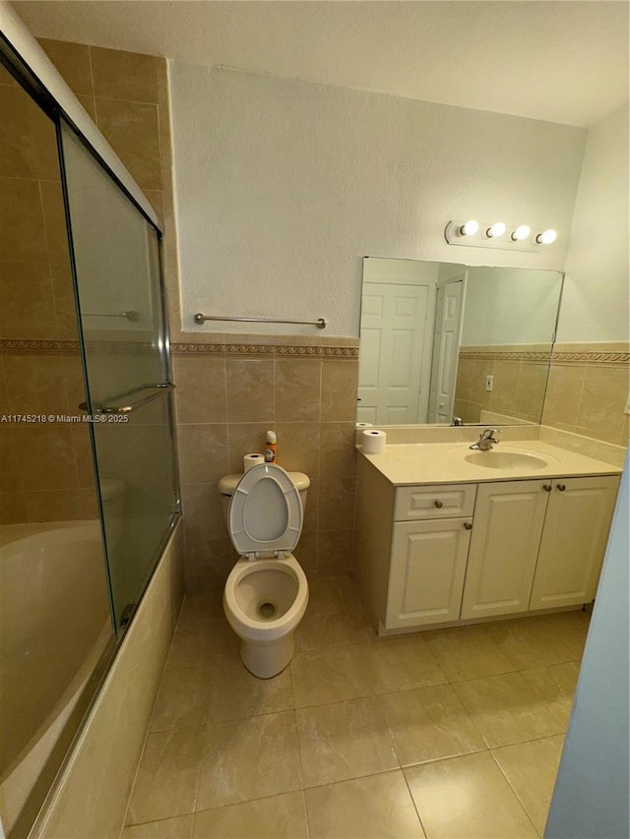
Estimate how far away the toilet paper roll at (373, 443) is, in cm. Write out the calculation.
Edges: (373, 429), (373, 454)
Actual size ≈ 13.1 cm
Apparent size = 454 - 429 = 25 px
Focal length ≈ 330 px
Distance from the camera = focal length × actual size / apparent size = 330 × 13.1 / 25 = 172.9 cm
